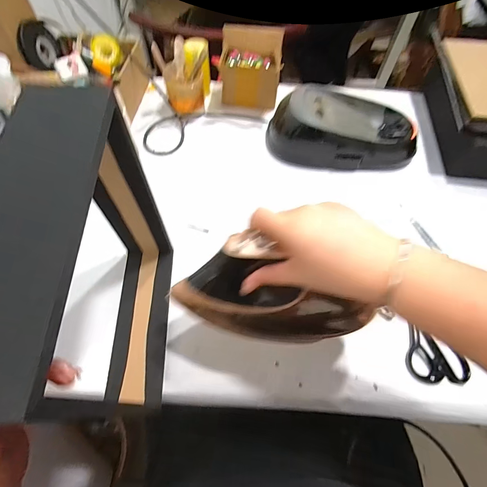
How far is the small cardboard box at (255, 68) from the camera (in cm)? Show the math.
Endpoints: (251, 25), (251, 110)
Physical size ≈ 18.8 cm
Size in pixels = 110 - 25 = 85 px
Focal length ≈ 300 px
Depth = focal length * physical size / size in pixels = 300 * 18.8 / 85 = 66.4 cm
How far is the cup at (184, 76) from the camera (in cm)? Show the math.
Endpoints: (180, 36), (180, 114)
Physical size ≈ 16.9 cm
Size in pixels = 114 - 36 = 78 px
Depth = focal length * physical size / size in pixels = 300 * 16.9 / 78 = 65.0 cm
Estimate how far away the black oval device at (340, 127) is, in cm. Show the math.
Endpoints: (270, 120), (416, 150)
Physical size ≈ 30.5 cm
Size in pixels = sqrt((416 - 270)^2 + (150 - 120)^2) = 149 px
Depth = focal length * physical size / size in pixels = 300 * 30.5 / 149 = 61.4 cm
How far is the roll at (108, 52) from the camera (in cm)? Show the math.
Endpoints: (110, 34), (110, 65)
Physical size ≈ 6.2 cm
Size in pixels = 65 - 34 = 31 px
Depth = focal length * physical size / size in pixels = 300 * 6.2 / 31 = 60.0 cm
